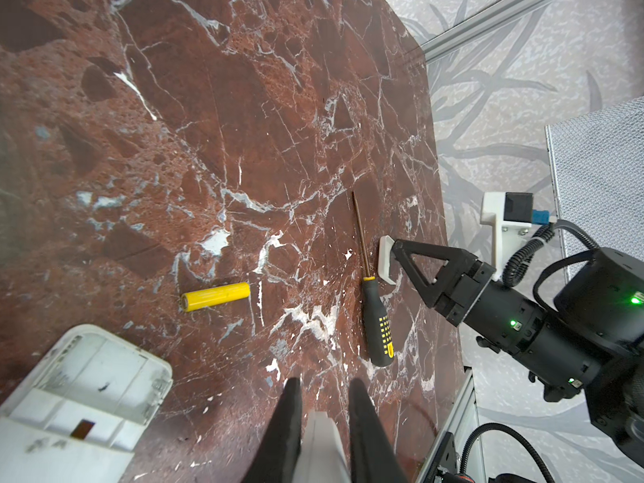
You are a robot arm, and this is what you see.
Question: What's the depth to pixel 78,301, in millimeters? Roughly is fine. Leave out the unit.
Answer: 132

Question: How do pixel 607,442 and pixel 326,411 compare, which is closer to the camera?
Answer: pixel 326,411

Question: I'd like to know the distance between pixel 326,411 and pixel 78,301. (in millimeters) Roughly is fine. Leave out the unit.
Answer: 131

